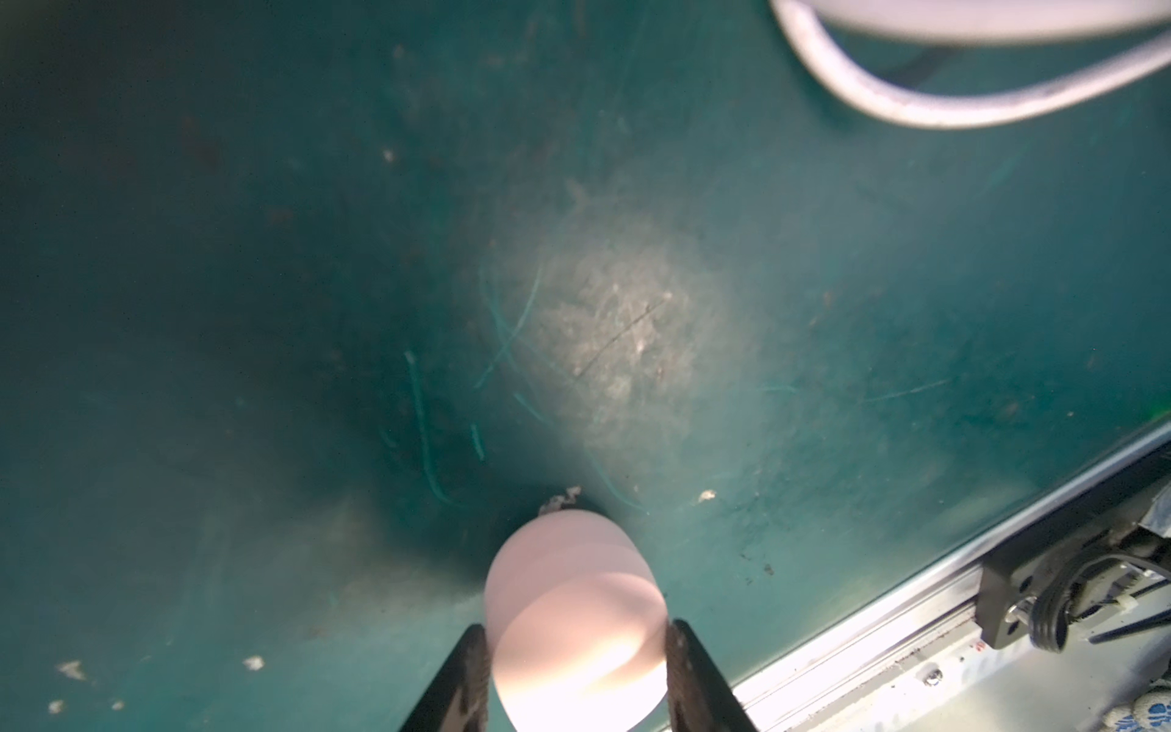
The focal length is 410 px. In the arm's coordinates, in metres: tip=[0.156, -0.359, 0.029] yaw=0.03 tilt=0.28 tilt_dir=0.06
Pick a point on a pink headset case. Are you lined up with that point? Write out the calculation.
Pink headset case: at (571, 588)
Where the gripper would land: (578, 630)
Gap right in the image ≈ -0.003 m
Gap up in the image ≈ 0.019 m
Image right, in the arm's axes = (cos(yaw), sin(yaw)) = (cos(0.03), sin(0.03)) = (1.000, 0.030)
Image up, in the arm's axes = (-sin(yaw), cos(yaw)) = (-0.030, 1.000)
Move = gap right * image right + gap up * image up = -0.003 * (1.000, 0.030) + 0.019 * (-0.030, 1.000) = (-0.004, 0.019) m
New position = tip + move = (0.156, -0.359) + (-0.004, 0.019) = (0.152, -0.340) m
Distance to move = sqrt((-0.004)^2 + 0.019^2) = 0.019 m
Lined up (within 0.02 m)? 0.019 < 0.02, so yes
